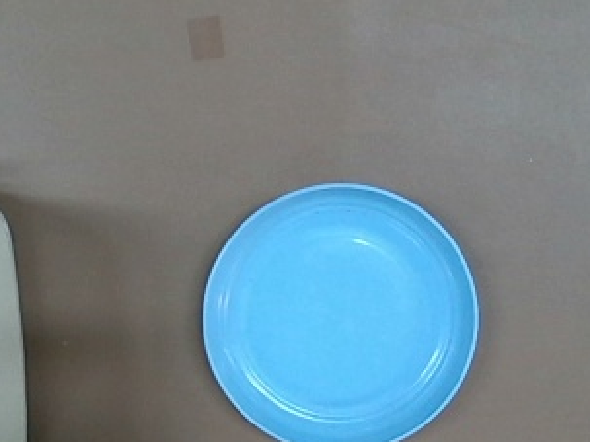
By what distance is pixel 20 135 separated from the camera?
565 mm

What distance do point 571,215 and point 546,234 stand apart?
23 mm

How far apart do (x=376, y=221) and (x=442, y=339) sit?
10.0 cm

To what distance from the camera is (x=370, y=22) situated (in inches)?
22.07

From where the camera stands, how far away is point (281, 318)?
558 mm

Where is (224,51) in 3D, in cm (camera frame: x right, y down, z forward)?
(-5.1, -12.0, 56.2)

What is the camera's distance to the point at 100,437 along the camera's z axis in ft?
1.878

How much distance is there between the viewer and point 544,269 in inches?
22.26

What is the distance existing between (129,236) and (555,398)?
0.345 meters

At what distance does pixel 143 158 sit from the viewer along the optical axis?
56.5cm

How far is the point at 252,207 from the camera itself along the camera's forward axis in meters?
0.566

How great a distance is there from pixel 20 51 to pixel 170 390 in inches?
10.84

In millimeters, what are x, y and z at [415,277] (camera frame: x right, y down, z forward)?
(88, 42, 555)

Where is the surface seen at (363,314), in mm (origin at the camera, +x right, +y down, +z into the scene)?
(50, 70, 558)

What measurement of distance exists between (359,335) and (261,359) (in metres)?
0.075

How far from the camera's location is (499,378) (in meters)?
0.568

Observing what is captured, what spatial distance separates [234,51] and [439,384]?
0.285 m

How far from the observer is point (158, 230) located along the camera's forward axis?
1.859 ft
